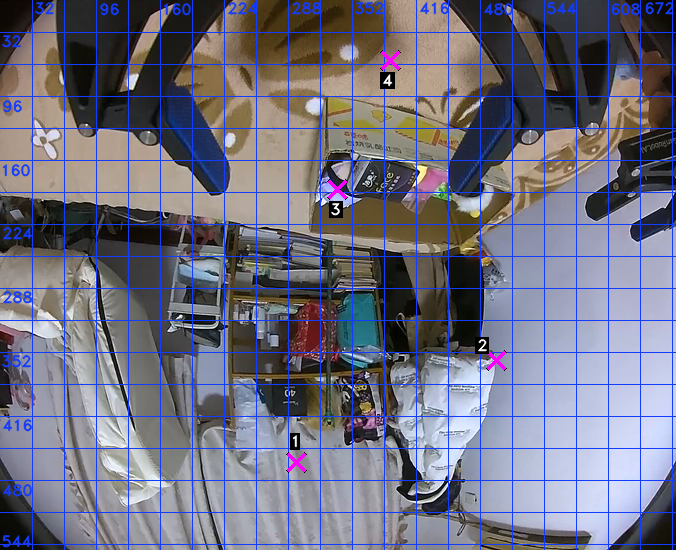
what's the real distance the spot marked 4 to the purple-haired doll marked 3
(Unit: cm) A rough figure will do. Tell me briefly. My estimate is 17 centimeters.
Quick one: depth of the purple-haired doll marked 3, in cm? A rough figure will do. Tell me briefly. 28 centimeters, roughly.
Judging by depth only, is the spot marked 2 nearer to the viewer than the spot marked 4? no
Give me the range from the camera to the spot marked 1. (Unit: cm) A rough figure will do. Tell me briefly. Close to 98 centimeters.
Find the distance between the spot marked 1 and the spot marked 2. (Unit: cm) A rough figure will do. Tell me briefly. It's about 114 centimeters.
